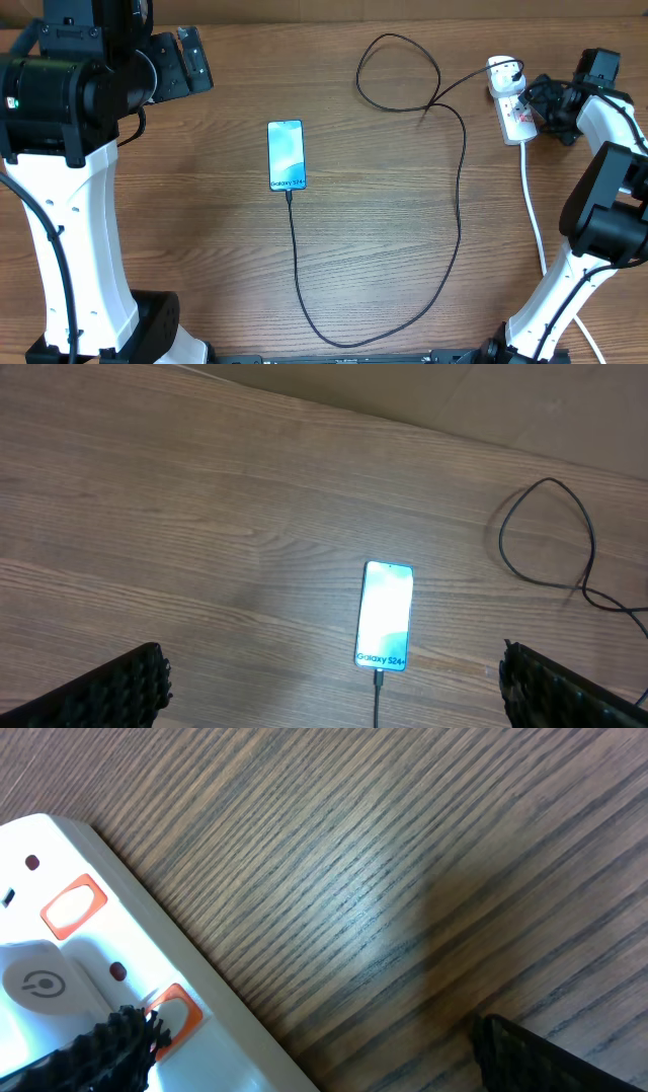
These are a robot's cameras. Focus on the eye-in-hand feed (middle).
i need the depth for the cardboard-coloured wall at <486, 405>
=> 51.2 cm, roughly.
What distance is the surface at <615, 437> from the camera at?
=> Around 52.0 cm.
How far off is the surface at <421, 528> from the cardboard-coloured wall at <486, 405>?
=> Somewhere around 21.6 cm.
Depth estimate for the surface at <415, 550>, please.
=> I'd say 53.0 cm.
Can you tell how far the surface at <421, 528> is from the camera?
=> It's roughly 54.0 cm from the lens.
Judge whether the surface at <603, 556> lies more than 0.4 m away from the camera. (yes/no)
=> Yes
